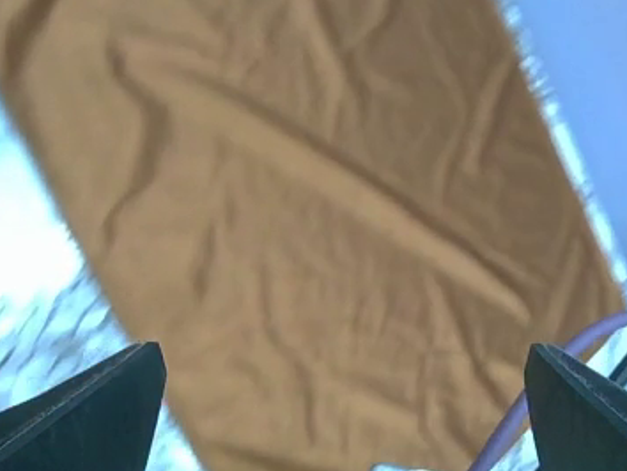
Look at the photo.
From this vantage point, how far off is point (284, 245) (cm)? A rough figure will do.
That's 48cm.
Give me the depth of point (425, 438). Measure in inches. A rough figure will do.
Estimated at 20in.
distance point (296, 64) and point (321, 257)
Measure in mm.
The distance is about 145mm.
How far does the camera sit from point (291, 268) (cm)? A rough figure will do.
Approximately 48cm.
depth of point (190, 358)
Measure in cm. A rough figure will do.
42cm or so.
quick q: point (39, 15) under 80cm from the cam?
Yes
